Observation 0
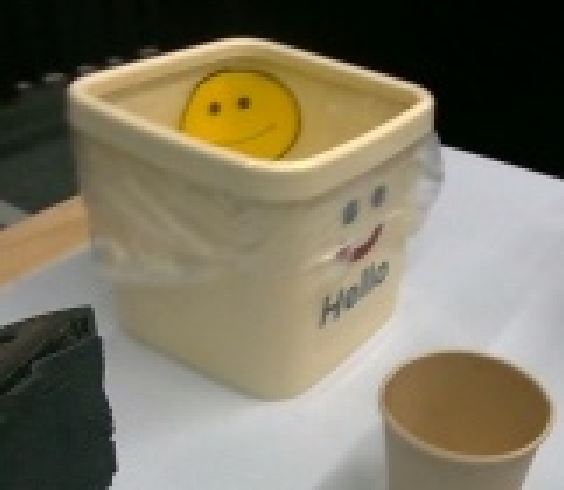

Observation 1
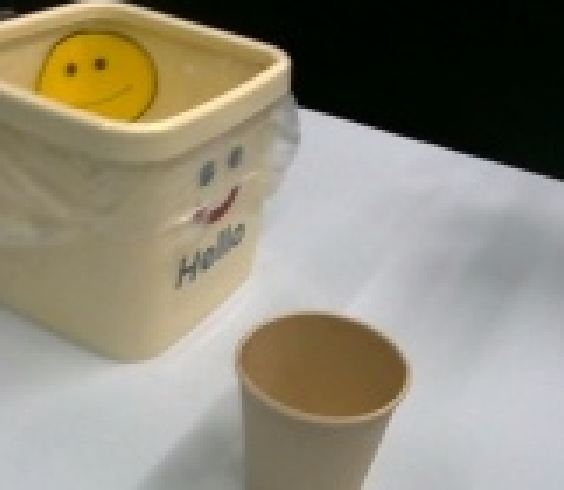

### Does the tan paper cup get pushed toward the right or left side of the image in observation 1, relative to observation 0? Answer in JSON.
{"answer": "left"}

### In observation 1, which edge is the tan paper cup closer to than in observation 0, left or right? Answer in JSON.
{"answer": "left"}

